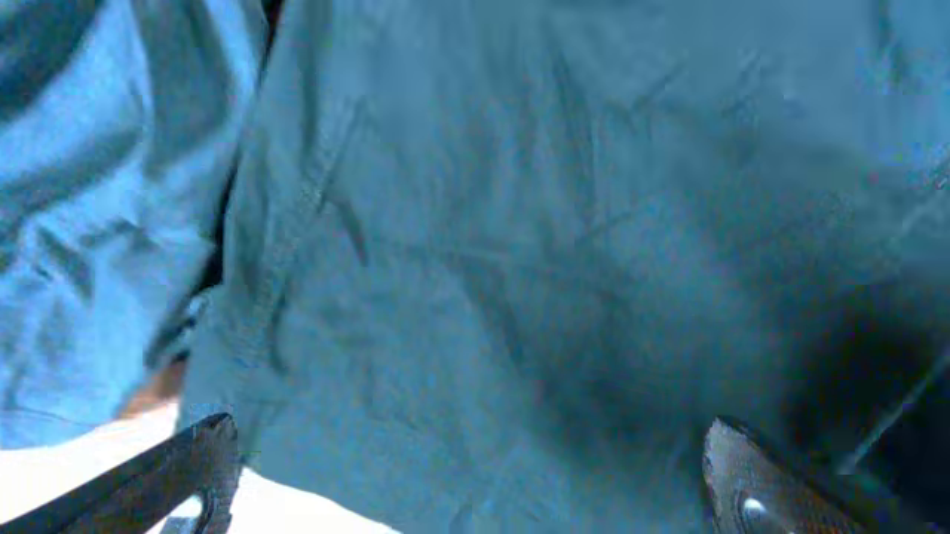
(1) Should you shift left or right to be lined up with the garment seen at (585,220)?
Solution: Should be right.
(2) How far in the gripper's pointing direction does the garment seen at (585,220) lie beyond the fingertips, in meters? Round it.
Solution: Still 0.16 m.
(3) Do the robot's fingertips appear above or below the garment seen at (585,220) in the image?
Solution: In the image, the robot's fingertips are below the garment seen at (585,220).
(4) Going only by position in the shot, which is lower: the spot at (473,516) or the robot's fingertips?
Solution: In the shot, the spot at (473,516) appears lower than the robot's fingertips.
